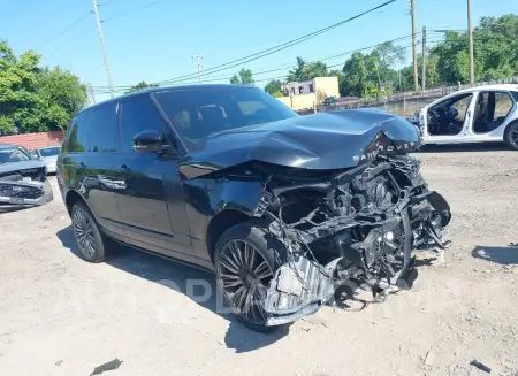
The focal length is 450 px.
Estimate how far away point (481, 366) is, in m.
2.738
